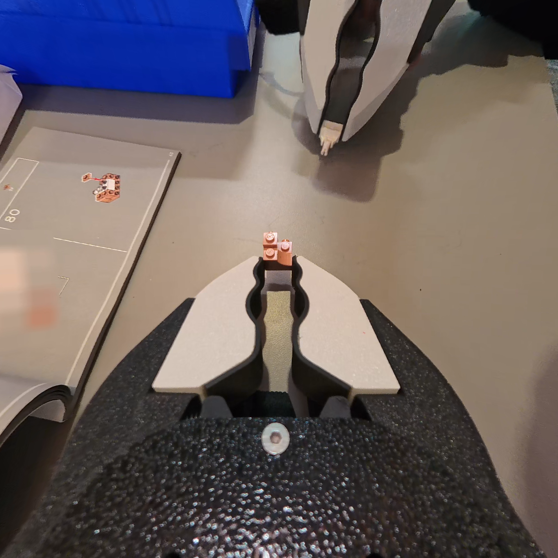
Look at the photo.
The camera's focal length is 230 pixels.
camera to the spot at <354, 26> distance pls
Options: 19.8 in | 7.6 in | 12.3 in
7.6 in

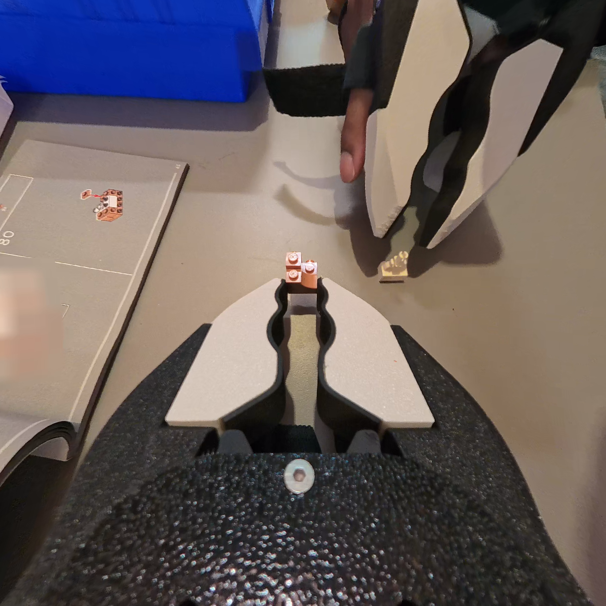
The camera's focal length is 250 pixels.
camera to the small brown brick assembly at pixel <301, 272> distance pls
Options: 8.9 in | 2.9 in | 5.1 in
5.1 in

